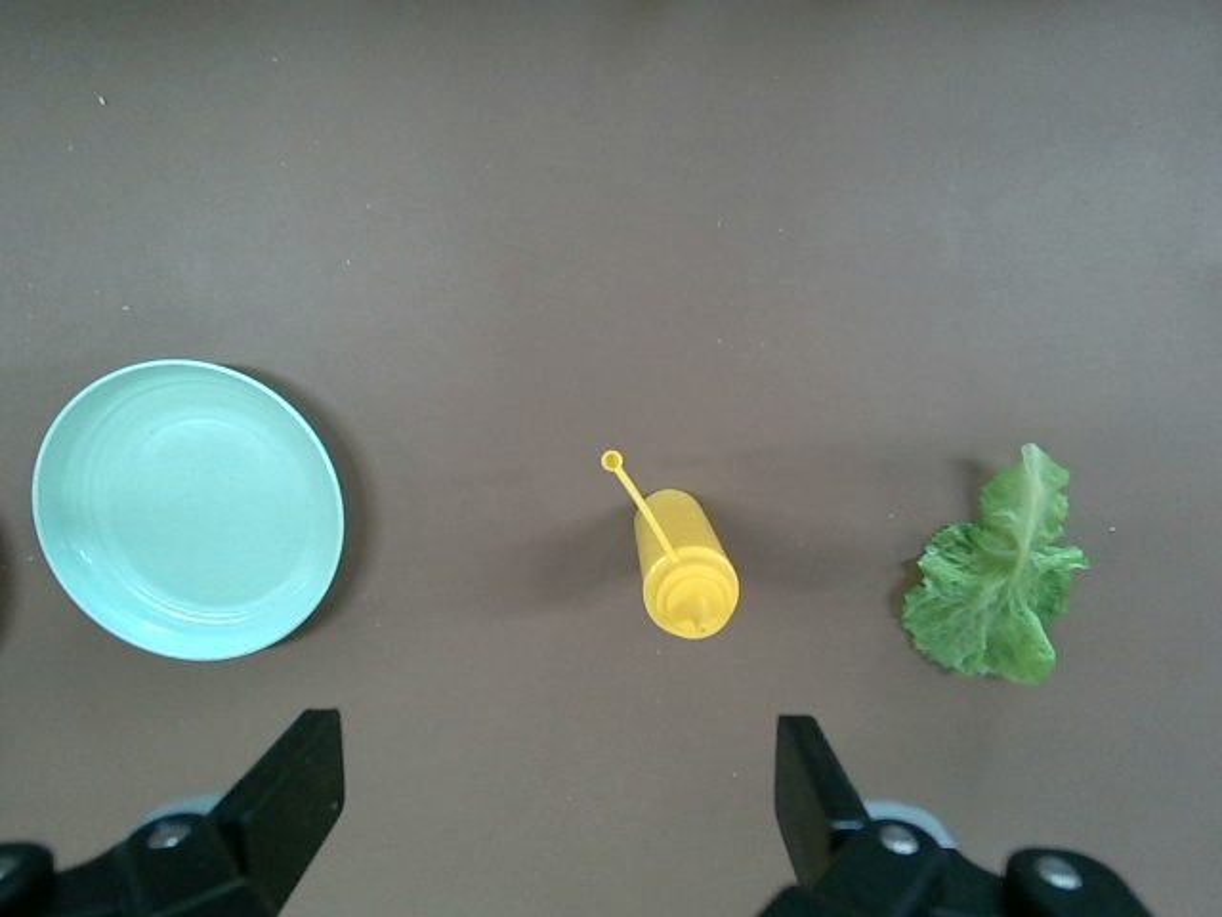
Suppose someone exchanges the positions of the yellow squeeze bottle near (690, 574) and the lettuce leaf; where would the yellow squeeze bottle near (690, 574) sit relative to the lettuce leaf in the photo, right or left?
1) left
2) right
2)
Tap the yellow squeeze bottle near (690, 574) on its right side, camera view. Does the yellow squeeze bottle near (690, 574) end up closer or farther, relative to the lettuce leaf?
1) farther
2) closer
1)
